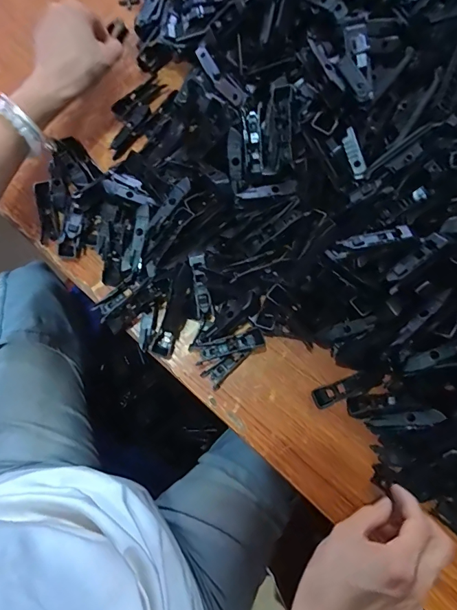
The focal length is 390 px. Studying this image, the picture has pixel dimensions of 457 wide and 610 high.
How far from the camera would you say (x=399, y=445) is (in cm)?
36.5

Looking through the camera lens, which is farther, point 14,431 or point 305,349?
point 14,431

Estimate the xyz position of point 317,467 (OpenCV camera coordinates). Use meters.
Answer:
(0.083, 0.153, 0.368)

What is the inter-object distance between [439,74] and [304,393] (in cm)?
30.6

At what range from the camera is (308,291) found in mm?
375

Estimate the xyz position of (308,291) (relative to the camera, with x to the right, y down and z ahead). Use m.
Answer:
(0.076, -0.012, 0.376)

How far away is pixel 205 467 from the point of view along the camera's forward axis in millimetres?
526

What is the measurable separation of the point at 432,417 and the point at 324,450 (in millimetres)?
100

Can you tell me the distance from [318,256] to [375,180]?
3.12 inches

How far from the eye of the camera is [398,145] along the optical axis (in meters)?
0.345

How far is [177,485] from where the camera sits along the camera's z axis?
52.0 centimetres

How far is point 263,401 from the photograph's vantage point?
15.00 inches

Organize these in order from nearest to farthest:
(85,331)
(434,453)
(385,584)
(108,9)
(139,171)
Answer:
(385,584)
(434,453)
(139,171)
(108,9)
(85,331)

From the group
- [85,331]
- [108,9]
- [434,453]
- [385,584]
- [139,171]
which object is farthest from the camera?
[85,331]

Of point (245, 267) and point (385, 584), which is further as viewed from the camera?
point (245, 267)

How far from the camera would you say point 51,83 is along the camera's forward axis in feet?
1.154

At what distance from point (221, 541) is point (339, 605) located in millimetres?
198

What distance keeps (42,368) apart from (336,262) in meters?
0.405

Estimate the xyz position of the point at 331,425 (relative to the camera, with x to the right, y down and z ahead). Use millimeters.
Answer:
(99, 116, 377)

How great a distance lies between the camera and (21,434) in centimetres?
47.5

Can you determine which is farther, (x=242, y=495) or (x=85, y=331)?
(x=85, y=331)

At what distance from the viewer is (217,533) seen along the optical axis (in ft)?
1.478

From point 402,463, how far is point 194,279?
25.7 cm
